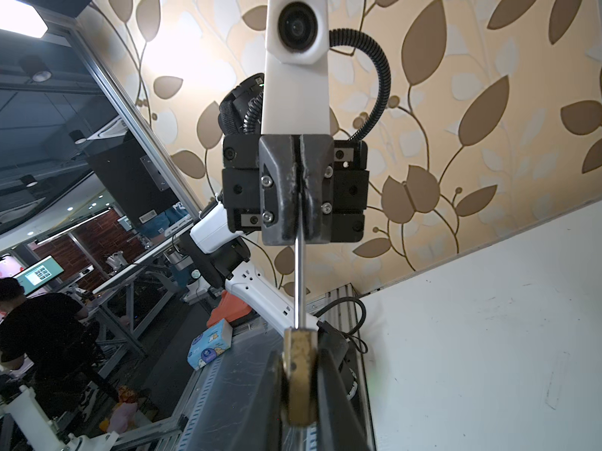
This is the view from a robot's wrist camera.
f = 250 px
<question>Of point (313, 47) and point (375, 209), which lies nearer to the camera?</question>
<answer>point (313, 47)</answer>
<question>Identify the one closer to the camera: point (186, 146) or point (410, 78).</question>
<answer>point (410, 78)</answer>
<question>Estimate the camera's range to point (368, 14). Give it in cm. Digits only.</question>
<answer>54.7</answer>
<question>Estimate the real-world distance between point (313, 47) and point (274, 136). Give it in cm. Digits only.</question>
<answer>5.1</answer>
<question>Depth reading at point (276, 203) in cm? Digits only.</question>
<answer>15.8</answer>
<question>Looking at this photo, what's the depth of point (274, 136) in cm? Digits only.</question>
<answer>15.7</answer>
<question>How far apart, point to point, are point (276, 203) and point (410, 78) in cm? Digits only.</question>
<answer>59.3</answer>
